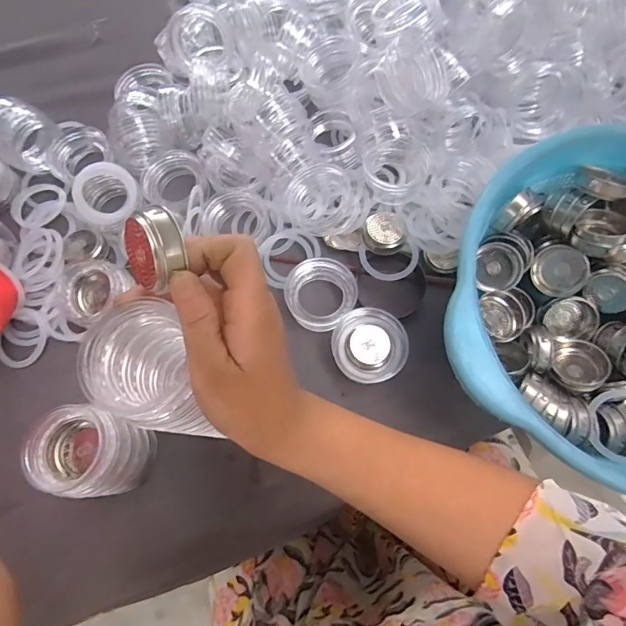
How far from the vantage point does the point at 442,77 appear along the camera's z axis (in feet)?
1.36

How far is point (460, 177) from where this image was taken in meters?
0.45

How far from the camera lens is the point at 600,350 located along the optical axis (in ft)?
1.22

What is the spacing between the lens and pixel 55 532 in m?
0.42

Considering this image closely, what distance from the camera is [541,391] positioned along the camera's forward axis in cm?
36.5

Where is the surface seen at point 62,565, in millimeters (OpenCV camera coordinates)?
(-240, 241, 414)

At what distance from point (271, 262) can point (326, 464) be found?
0.27 meters

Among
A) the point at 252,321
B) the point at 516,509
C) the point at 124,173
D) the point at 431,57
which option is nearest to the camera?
the point at 252,321

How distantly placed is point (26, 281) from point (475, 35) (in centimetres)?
52.2

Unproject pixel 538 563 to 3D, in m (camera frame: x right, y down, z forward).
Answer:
(0.115, 0.128, 0.221)

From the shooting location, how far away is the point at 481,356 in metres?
0.30

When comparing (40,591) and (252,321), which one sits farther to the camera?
(40,591)

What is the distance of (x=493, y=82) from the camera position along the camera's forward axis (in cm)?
43.4

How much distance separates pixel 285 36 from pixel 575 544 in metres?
0.49

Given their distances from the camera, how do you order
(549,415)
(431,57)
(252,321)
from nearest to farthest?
1. (252,321)
2. (549,415)
3. (431,57)

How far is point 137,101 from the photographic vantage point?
46.7cm

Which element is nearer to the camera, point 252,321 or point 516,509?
point 252,321

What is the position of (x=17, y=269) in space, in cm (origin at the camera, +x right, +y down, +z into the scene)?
(-31.2, -4.6, 45.7)

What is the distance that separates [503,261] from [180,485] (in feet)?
1.20

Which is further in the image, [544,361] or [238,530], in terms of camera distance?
[238,530]

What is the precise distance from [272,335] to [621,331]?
32.6cm

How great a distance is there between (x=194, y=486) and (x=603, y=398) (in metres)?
0.37

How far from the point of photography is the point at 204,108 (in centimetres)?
45.6
